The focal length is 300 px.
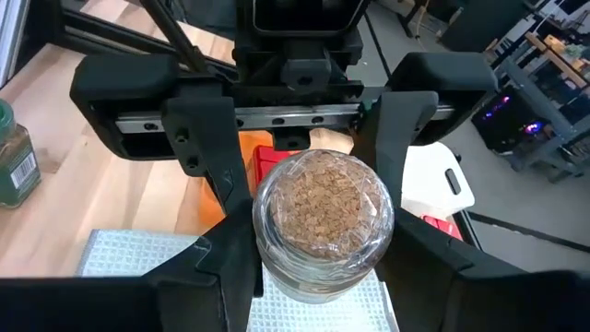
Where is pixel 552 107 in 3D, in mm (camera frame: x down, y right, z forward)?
(-509, 2358, 2712)

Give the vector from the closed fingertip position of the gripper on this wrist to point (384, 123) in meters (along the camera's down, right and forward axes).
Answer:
(-0.036, 0.029, 0.023)

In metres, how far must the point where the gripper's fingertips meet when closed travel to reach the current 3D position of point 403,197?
0.392

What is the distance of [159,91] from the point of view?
121 millimetres

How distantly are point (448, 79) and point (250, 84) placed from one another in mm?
91

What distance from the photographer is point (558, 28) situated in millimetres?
3124

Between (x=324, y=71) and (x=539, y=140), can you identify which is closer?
(x=324, y=71)

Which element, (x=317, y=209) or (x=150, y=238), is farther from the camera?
(x=150, y=238)

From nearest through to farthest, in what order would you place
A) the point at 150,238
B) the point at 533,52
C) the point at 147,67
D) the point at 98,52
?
the point at 147,67, the point at 150,238, the point at 98,52, the point at 533,52

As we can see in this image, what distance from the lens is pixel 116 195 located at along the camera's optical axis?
0.339 m

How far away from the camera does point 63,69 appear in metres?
0.413

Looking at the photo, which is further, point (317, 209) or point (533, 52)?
point (533, 52)

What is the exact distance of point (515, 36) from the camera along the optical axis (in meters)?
3.573

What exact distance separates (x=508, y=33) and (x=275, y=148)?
4726 mm

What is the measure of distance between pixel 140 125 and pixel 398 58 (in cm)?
370.9

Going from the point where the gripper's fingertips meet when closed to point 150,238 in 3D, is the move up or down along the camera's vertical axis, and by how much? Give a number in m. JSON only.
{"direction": "down", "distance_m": 0.061}

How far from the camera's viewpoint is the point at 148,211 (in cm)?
34.4

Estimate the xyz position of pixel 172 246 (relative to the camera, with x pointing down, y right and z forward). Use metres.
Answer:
(0.090, -0.130, 0.323)

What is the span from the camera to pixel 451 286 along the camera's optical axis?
62 millimetres

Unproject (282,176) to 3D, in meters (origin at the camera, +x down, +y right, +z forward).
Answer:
(0.003, -0.003, 0.079)

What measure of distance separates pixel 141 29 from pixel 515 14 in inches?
175.88

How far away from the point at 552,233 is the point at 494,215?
0.669 metres

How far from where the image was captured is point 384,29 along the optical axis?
386.7cm

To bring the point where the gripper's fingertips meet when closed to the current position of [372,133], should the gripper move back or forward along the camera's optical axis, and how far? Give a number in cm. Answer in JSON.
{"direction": "forward", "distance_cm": 2.9}

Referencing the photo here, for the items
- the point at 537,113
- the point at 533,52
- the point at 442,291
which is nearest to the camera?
the point at 442,291

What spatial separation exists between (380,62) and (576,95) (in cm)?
180.6

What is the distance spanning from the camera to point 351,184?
78mm
